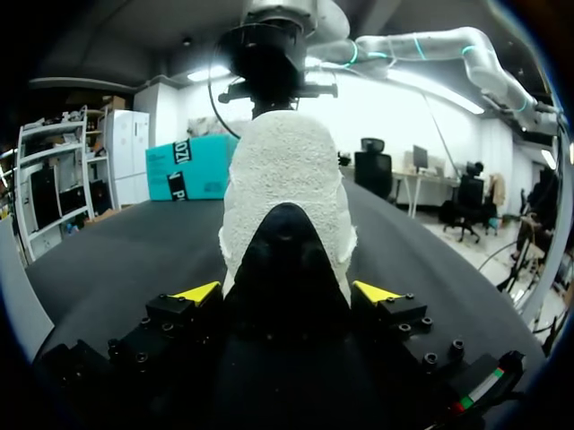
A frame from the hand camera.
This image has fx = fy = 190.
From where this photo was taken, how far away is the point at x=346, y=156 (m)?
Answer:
~2.59 meters
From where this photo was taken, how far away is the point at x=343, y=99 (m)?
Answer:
~2.65 meters
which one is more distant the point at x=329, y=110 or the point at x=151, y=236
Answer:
The point at x=329, y=110
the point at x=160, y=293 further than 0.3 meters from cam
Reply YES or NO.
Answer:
NO
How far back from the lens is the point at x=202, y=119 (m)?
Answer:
~2.97 meters
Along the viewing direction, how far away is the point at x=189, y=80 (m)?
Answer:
~2.62 meters
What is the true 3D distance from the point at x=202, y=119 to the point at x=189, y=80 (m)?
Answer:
~1.00 meters
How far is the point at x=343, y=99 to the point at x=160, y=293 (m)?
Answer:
~3.45 meters
